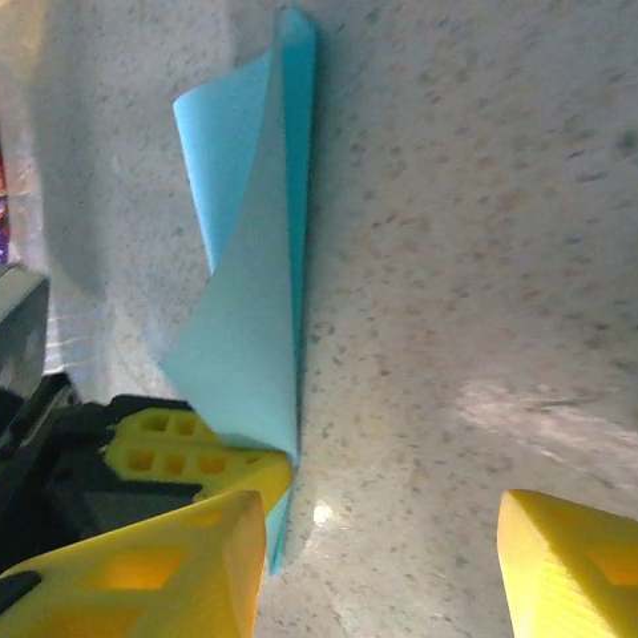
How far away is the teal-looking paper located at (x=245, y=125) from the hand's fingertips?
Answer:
12.8 centimeters
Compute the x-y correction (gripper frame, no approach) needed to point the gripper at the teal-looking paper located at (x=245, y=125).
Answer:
left 4.2 centimeters and up 5.6 centimeters
